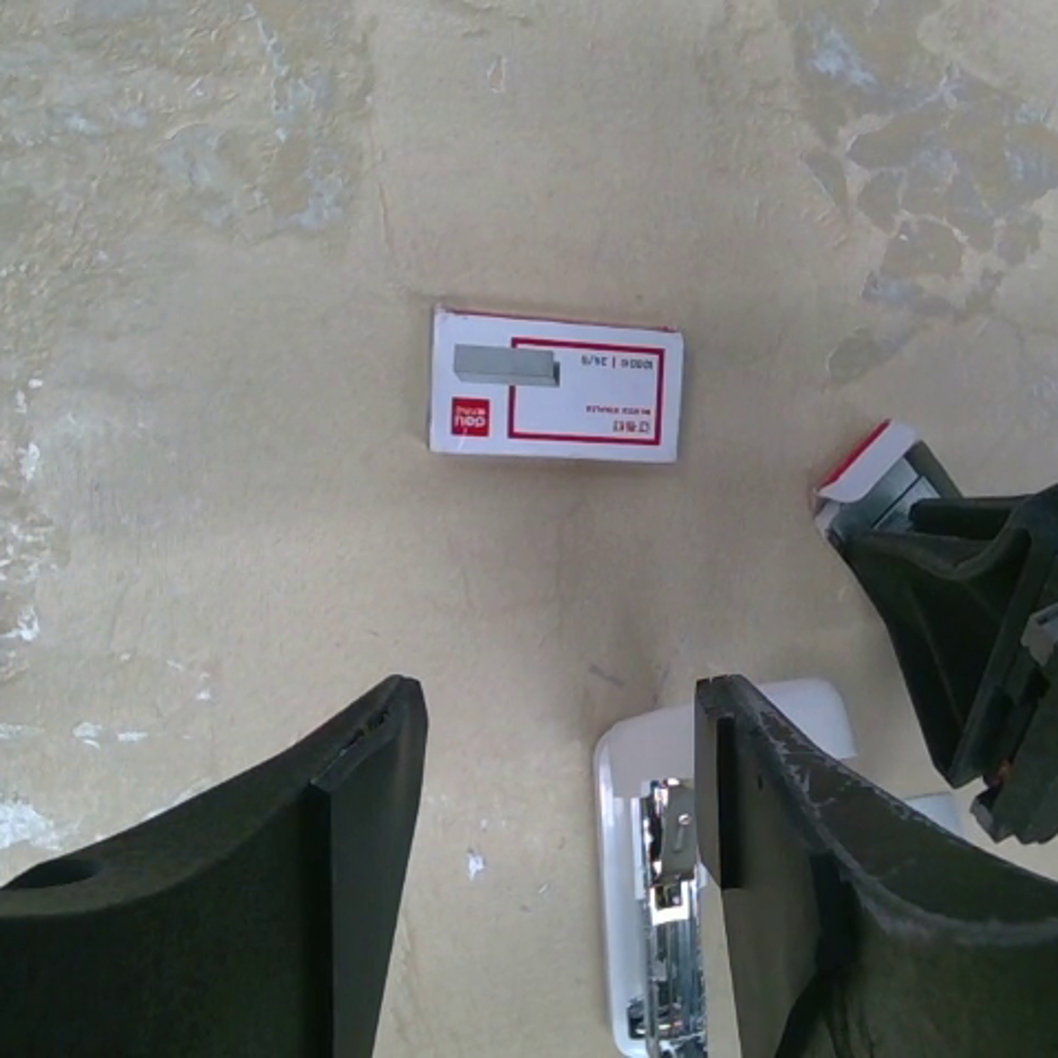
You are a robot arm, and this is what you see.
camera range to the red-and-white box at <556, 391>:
25.5 centimetres
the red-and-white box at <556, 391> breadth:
3.6 centimetres
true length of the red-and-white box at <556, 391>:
6.7 centimetres
